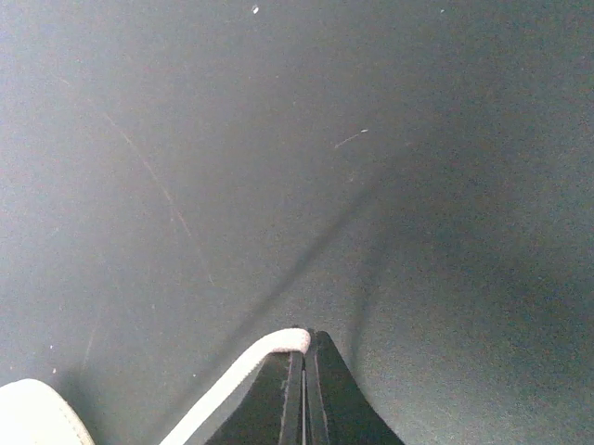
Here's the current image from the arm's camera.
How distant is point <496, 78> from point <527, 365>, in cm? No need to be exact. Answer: 8 cm.
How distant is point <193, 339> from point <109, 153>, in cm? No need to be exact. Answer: 13 cm.
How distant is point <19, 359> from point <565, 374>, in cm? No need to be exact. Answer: 37 cm.
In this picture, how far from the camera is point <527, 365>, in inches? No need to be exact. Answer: 4 in.
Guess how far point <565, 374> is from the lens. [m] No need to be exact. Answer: 0.10 m.
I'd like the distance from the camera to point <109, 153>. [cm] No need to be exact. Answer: 23 cm.
